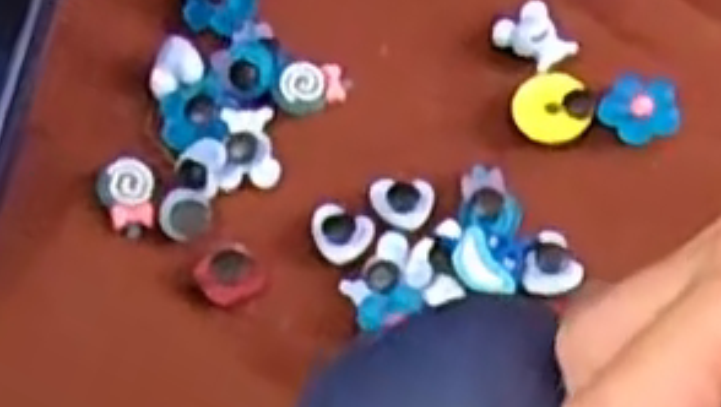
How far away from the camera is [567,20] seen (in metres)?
0.47

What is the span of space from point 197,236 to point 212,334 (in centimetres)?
3.5

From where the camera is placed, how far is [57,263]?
449 mm

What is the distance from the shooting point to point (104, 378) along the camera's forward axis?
423mm

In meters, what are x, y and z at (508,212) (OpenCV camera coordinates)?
(0.046, 0.003, 0.433)

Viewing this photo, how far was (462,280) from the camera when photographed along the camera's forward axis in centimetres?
41.3

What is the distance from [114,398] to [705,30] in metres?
0.22

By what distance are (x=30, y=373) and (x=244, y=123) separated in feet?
0.33

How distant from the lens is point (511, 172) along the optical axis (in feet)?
1.44

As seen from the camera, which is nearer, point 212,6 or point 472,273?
point 472,273

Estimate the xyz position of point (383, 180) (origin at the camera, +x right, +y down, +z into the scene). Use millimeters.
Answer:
(7, -7, 437)

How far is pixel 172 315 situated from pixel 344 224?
5.9 cm

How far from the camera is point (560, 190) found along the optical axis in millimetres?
439

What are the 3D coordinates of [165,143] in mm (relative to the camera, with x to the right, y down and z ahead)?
(-64, -20, 463)

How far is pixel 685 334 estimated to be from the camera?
0.23 m

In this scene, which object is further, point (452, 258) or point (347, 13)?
point (347, 13)

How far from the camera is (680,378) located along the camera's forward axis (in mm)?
234

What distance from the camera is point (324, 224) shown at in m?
0.43

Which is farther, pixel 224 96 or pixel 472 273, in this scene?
pixel 224 96

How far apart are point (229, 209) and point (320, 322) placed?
53 millimetres

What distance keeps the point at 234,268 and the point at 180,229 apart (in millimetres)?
26
